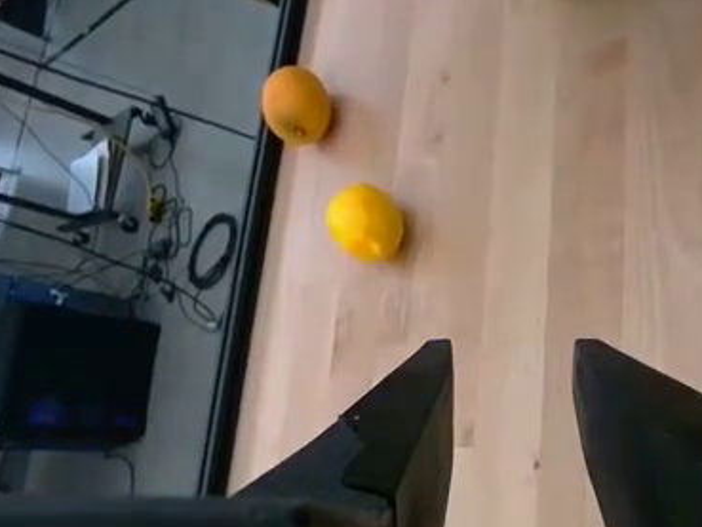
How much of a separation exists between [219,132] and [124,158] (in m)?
0.713

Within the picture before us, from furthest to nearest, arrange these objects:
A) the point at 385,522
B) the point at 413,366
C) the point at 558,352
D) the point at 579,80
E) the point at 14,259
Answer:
the point at 14,259
the point at 579,80
the point at 558,352
the point at 413,366
the point at 385,522

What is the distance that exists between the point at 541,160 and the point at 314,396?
248 millimetres

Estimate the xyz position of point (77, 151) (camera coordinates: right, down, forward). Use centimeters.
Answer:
(-143.4, -59.7, 357.0)

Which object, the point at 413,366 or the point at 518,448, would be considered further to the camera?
the point at 518,448

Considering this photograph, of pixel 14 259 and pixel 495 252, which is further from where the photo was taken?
pixel 14 259

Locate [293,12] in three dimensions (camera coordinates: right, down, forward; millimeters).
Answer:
(-56, -256, 649)

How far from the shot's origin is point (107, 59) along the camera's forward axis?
163.25 inches

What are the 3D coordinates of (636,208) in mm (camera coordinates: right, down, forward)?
(158, -31, 321)

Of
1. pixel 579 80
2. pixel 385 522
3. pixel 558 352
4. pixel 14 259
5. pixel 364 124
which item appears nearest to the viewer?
pixel 385 522

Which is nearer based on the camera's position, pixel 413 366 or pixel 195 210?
pixel 413 366

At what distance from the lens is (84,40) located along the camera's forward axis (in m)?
4.607

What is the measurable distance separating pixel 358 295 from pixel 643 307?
227 millimetres

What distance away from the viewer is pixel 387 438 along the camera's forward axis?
0.070m

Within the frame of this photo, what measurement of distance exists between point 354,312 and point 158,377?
229.6 centimetres

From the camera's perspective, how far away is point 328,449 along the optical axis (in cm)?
6.9

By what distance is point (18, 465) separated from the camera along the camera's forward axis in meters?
2.762

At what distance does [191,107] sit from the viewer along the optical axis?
10.063 feet

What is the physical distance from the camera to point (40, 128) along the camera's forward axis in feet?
11.491

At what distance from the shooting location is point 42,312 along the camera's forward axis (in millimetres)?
2483

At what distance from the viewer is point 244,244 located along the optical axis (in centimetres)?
59.3

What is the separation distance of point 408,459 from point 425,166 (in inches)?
16.04

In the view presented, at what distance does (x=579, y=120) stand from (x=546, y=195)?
0.164 feet
